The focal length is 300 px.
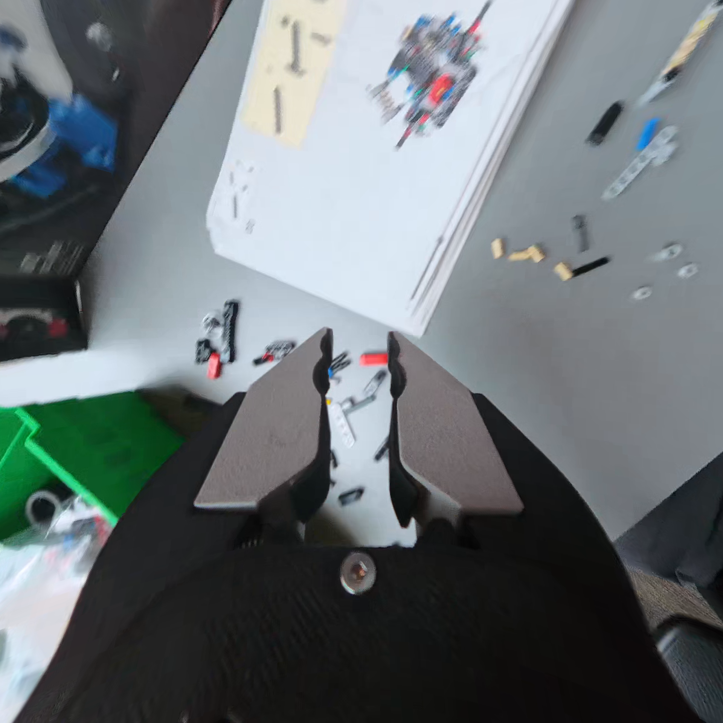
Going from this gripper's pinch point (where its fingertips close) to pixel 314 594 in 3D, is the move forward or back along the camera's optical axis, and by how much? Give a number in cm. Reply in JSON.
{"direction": "back", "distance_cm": 10.5}

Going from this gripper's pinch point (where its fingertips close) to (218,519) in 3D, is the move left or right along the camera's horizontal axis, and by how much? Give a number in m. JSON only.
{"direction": "left", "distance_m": 0.029}

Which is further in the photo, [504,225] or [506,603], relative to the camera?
[504,225]

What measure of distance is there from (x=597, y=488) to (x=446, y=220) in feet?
0.779

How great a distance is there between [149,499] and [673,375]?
0.307m

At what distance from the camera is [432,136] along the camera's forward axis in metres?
0.213

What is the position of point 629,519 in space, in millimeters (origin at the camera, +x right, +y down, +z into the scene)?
(210, 124, 237)

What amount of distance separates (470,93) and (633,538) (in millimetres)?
469

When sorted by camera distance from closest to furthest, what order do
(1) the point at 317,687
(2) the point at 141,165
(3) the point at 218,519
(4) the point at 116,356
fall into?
(1) the point at 317,687
(3) the point at 218,519
(2) the point at 141,165
(4) the point at 116,356

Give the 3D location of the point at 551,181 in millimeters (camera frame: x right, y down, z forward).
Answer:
(131, -125, 210)

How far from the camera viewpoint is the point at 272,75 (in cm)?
22.6

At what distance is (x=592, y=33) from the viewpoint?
0.192 meters

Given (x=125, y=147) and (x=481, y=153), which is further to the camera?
(x=125, y=147)

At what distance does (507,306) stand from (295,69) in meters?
0.234

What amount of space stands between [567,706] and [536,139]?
0.275 meters

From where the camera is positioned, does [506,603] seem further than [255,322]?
No

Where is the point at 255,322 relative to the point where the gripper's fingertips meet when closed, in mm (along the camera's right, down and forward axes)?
(-93, -20, 114)

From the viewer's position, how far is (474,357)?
238mm

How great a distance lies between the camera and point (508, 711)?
37mm

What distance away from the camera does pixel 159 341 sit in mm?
287

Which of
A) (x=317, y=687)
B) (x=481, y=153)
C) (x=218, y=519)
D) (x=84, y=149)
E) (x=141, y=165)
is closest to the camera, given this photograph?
(x=317, y=687)

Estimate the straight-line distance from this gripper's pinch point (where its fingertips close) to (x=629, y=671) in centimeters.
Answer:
13.0

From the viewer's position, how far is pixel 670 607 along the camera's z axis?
2.934 ft

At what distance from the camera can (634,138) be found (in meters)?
0.197

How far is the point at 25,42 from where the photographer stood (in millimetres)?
170

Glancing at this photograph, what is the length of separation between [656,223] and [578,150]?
7.1cm

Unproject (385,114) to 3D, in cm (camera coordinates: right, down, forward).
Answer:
(1.7, -17.7, 21.7)
